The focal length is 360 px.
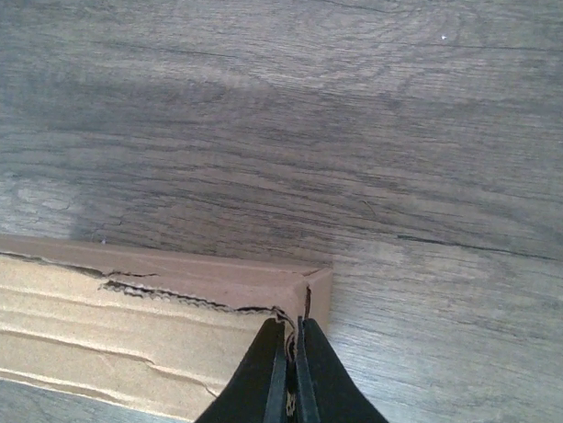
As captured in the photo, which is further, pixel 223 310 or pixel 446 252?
pixel 446 252

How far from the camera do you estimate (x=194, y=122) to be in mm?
235

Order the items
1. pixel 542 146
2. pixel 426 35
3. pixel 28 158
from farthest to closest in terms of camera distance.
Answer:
pixel 28 158 → pixel 426 35 → pixel 542 146

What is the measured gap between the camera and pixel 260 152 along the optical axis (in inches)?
8.75

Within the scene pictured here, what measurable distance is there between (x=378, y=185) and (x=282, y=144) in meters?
0.06

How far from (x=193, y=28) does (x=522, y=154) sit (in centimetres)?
21.8

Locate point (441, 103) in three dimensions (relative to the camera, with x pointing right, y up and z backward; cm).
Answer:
(9.0, 6.1, -20.0)

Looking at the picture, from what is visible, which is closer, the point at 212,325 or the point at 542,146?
the point at 212,325

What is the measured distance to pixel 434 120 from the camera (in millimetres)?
200

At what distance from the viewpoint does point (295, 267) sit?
0.21 m

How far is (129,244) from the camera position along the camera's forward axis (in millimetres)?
236

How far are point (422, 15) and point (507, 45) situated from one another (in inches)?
1.96

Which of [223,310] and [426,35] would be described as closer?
[223,310]

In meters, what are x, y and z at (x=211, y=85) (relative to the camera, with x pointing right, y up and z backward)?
(-0.046, 0.082, -0.235)

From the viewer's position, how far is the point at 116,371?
0.423 feet

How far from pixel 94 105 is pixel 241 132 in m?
0.12

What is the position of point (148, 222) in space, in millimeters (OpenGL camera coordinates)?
(-87, -8, -235)

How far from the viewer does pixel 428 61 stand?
20.5 cm

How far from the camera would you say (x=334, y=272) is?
0.20 m

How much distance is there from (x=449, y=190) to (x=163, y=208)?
17.3 centimetres

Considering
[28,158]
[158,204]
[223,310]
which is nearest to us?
[223,310]

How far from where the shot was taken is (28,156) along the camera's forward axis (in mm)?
264

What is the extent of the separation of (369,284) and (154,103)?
7.20 inches
